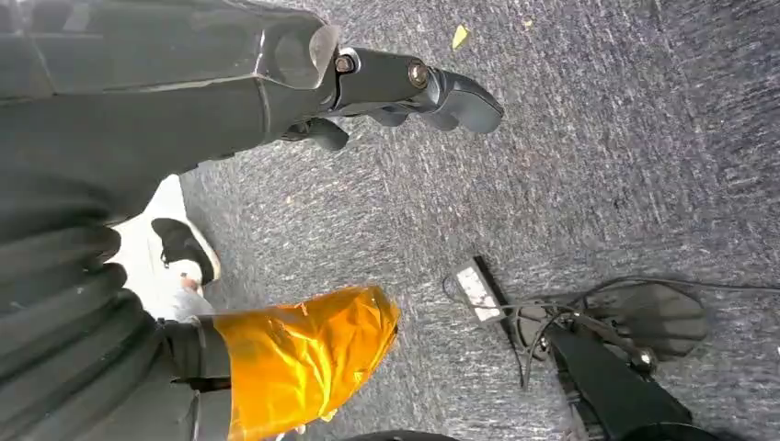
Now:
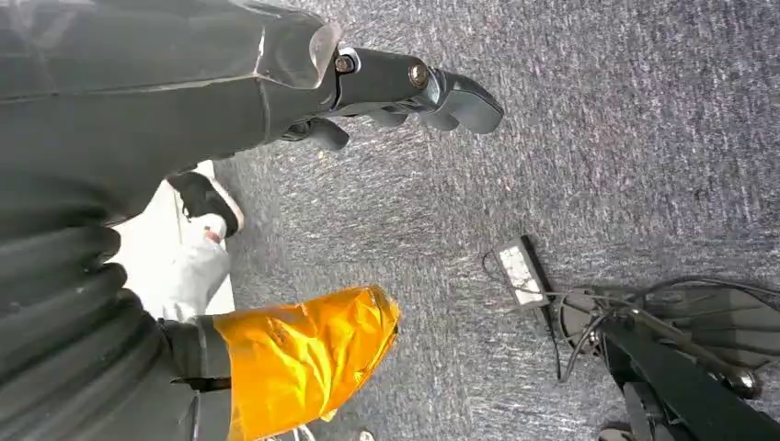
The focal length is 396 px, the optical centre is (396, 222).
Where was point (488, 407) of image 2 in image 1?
[466, 427]
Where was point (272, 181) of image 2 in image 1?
[245, 229]
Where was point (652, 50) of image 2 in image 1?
[561, 83]
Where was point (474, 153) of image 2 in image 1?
[425, 186]
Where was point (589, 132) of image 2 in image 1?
[520, 158]
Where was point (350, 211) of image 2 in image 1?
[320, 250]
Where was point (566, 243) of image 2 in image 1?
[514, 260]
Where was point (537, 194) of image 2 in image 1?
[484, 217]
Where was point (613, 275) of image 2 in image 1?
[559, 284]
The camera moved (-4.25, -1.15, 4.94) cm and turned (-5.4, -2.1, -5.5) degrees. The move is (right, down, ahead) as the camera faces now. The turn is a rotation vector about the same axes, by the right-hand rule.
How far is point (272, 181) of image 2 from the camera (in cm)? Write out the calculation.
Same point in image 1: (245, 229)
Lens distortion: small
Corrected for the turn = (245, 229) rotated by (5.4, 2.1, 5.5) degrees = (263, 178)
Shift in x = 263 - 272 = -9 px, too small to triangulate
Estimated depth ≈ 104.1 cm
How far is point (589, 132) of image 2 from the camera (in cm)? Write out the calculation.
Same point in image 1: (520, 158)
Lens distortion: small
Corrected for the turn = (520, 158) rotated by (5.4, 2.1, 5.5) degrees = (546, 131)
Shift in x = 546 - 589 = -43 px
Pixels from centre = 546 - 396 = 150 px
Depth = (focal length × move right - pixels from centre × move ahead) / shift = (396 × (-4.25) - 150 × 4.94) / (-43) = (-1683 - 741) / (-43) = -2424 / (-43) = 56.4 cm
